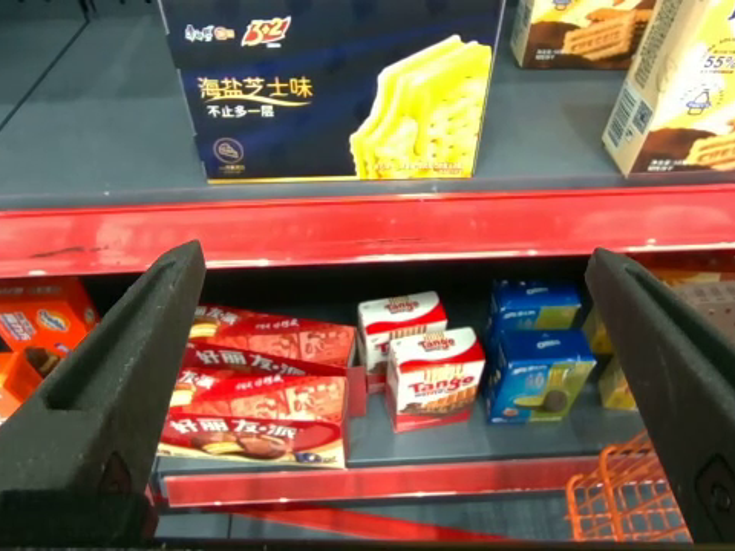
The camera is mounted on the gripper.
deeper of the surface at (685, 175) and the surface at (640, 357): surface at (685, 175)
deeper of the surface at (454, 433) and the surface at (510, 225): surface at (454, 433)
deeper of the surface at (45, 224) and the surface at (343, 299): surface at (343, 299)
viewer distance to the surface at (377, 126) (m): 0.289
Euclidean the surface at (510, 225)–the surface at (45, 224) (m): 0.290
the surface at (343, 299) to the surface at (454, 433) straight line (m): 0.237
